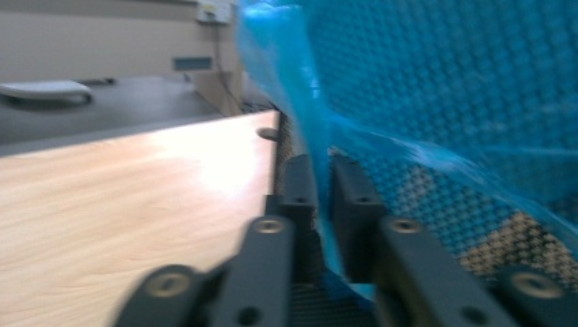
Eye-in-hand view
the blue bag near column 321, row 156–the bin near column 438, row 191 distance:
1.7 in.
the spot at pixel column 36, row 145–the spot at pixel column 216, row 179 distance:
55.4 in.
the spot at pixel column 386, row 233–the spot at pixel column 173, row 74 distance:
62.3 in.
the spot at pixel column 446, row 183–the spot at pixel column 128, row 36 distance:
58.3 in.
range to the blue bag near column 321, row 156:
4.0 in.
